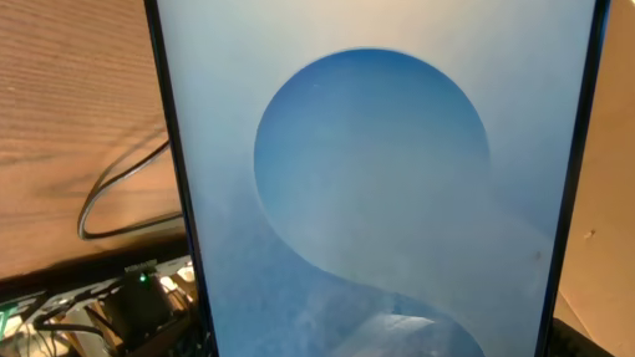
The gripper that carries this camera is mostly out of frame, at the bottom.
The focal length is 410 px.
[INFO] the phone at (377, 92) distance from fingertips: 2.3 inches
